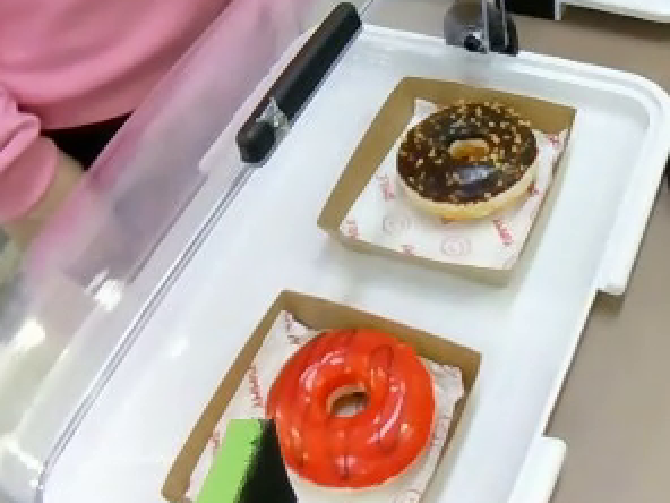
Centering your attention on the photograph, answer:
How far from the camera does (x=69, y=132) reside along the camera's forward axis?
2.223 feet

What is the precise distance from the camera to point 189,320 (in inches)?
20.97

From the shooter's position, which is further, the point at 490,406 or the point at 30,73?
the point at 30,73

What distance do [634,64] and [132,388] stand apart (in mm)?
436

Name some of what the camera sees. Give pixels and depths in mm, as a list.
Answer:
- white paper liners [379, 225]: 536 mm

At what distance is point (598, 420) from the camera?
0.43 meters

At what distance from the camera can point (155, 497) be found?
0.46 metres

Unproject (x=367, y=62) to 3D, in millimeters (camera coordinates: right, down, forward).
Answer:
(24, -149, 634)

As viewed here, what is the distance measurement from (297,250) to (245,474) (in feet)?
1.38

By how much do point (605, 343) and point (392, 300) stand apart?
13.4cm

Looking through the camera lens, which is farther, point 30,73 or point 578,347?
point 30,73

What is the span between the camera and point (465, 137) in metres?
0.54

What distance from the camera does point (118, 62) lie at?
633 millimetres

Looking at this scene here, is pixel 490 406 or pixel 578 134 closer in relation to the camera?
pixel 490 406

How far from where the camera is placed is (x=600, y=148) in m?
0.54

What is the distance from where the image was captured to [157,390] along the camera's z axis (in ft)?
1.66

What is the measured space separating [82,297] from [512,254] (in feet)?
0.88

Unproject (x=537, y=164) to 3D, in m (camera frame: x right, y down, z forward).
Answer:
(0.134, -0.058, 0.526)
